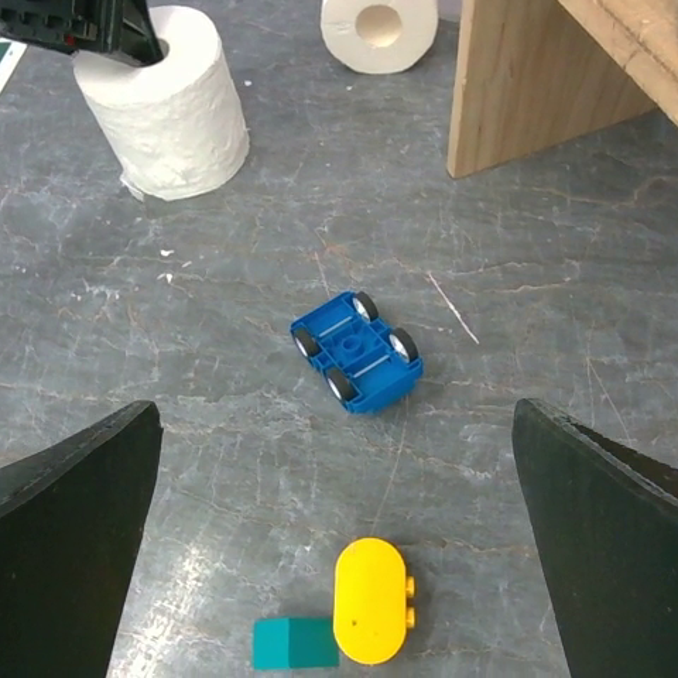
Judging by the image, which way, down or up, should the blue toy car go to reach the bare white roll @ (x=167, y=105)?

up

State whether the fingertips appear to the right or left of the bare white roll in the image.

right

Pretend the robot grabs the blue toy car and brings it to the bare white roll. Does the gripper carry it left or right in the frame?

left

